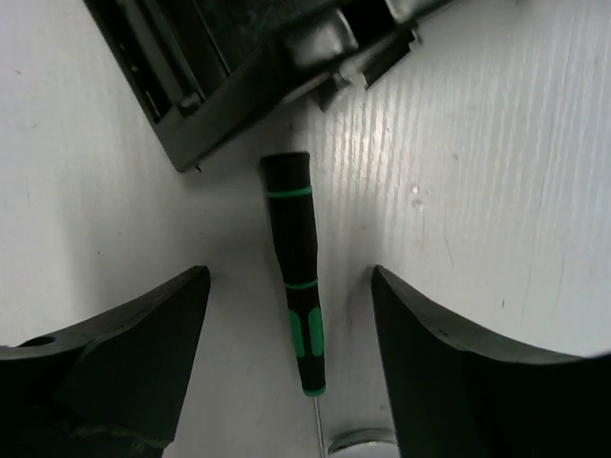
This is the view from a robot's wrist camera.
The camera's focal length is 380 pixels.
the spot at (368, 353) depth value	15.9 cm
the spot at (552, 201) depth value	14.8 cm
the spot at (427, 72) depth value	13.7 cm
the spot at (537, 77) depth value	13.9 cm
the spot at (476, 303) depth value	15.6 cm
